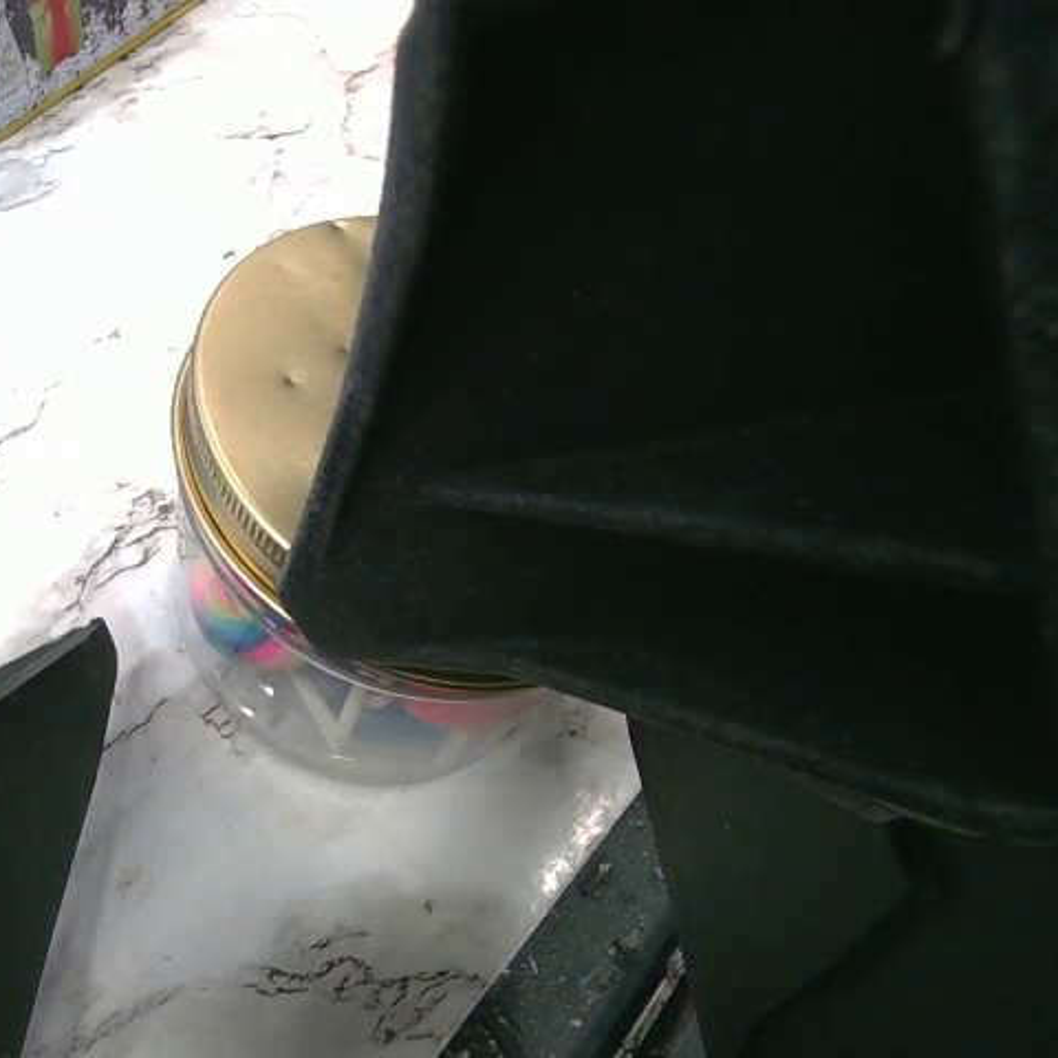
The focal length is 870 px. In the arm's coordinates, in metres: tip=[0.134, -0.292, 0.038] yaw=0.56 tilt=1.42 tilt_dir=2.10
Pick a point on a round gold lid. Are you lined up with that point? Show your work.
Round gold lid: at (281, 318)
Spot straight below the gripper: (336, 706)
Offset right in the picture ~ -0.022 m
Offset up in the picture ~ 0.033 m
Picture right, in the arm's axes = (cos(yaw), sin(yaw)) = (cos(0.56), sin(0.56)) = (0.847, 0.531)
Picture up, in the arm's axes = (-sin(yaw), cos(yaw)) = (-0.531, 0.847)
Move = offset right * picture right + offset up * picture up = -0.022 * (0.847, 0.531) + 0.033 * (-0.531, 0.847) = (-0.036, 0.016) m
New position = tip + move = (0.134, -0.292) + (-0.036, 0.016) = (0.098, -0.276) m
Distance to move = sqrt((-0.036)**2 + 0.016**2) = 0.039 m
Lined up (within 0.02 m)? 0.039 >= 0.02, so no
